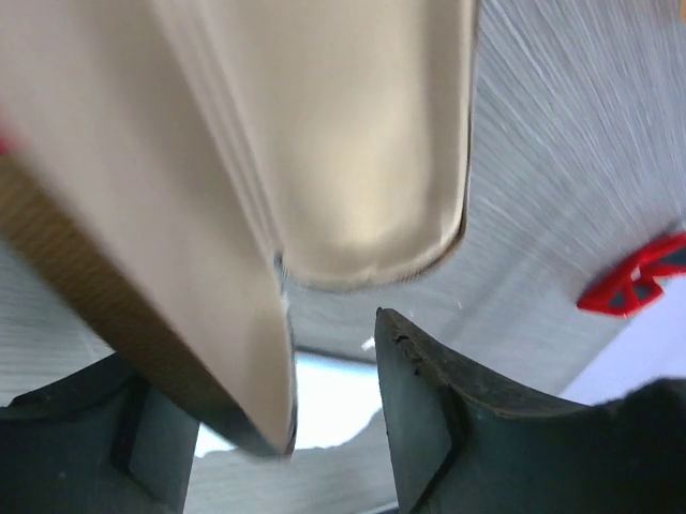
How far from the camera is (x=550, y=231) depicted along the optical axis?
292 millimetres

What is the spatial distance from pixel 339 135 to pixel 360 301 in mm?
89

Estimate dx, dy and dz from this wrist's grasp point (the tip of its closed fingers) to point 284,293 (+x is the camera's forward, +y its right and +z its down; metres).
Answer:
(0.028, -0.006, -0.005)

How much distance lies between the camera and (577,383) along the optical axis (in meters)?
0.657

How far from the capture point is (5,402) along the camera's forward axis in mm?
128

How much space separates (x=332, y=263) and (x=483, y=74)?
0.286 ft

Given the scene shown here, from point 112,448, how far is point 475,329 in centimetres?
28.0

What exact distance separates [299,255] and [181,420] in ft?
0.244

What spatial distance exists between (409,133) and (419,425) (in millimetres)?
101

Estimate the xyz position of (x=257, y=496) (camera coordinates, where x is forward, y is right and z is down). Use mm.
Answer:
(273, -52, 144)

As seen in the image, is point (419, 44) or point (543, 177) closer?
point (419, 44)

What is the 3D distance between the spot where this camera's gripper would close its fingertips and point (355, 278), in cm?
4.8

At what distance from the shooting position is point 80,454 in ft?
0.188

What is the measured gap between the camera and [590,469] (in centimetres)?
4.8

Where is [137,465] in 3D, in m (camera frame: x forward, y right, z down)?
(0.078, -0.036, 0.037)

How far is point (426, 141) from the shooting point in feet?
0.552

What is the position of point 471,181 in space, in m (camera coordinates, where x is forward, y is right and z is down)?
(0.207, 0.055, -0.033)

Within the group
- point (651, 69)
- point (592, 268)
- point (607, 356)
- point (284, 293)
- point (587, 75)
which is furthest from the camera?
point (607, 356)

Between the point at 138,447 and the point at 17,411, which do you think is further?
the point at 138,447

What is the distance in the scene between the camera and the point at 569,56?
0.642 feet

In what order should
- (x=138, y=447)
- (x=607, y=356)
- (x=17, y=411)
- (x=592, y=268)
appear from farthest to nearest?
1. (x=607, y=356)
2. (x=592, y=268)
3. (x=138, y=447)
4. (x=17, y=411)

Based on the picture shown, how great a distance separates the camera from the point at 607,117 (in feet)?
0.810

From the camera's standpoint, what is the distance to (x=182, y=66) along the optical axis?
103 mm

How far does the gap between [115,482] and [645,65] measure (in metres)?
0.280

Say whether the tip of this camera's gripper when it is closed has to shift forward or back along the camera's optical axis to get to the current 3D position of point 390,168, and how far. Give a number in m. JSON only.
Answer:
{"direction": "forward", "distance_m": 0.019}

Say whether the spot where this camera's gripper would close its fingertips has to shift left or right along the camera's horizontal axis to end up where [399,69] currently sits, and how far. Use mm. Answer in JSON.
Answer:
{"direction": "right", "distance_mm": 34}
